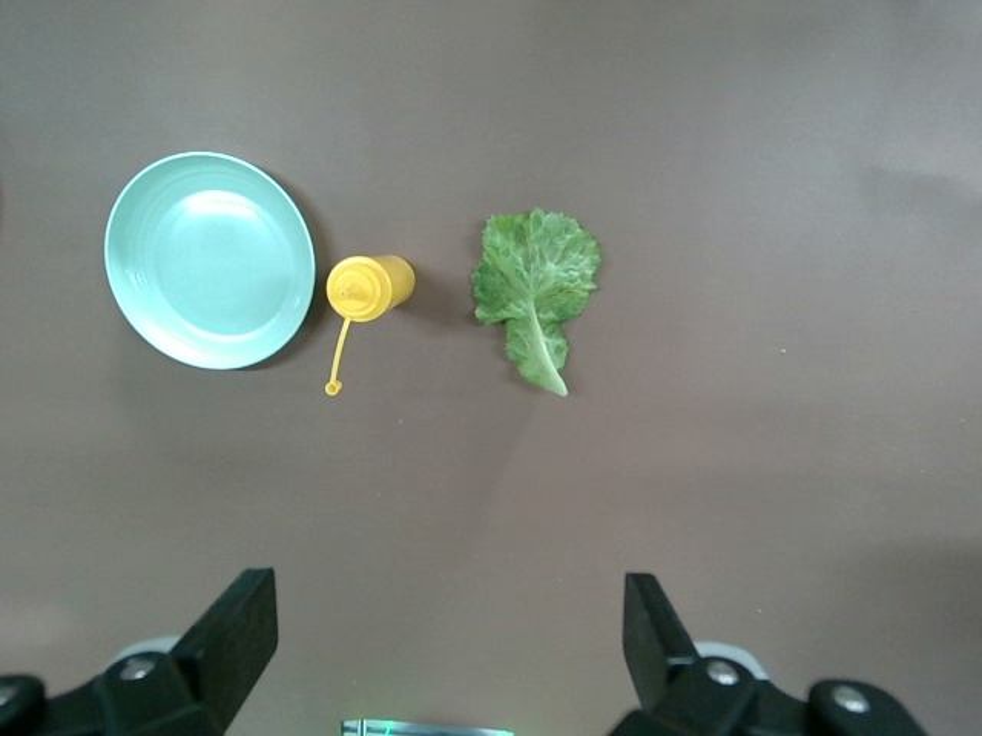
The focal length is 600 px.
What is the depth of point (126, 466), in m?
0.62
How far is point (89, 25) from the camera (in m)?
0.53
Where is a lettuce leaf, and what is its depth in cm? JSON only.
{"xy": [534, 284], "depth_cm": 54.7}
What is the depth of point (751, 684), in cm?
10.1
